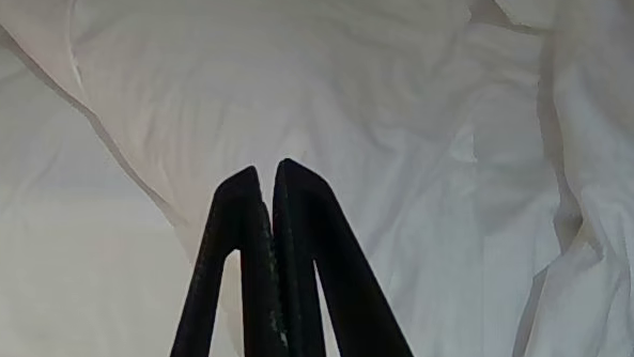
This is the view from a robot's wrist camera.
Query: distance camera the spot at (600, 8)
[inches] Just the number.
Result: 22
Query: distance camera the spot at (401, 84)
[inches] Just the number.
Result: 19
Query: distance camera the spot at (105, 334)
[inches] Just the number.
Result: 21
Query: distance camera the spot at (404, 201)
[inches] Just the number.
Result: 16
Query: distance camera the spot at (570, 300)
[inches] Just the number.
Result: 15
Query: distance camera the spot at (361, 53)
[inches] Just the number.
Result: 19
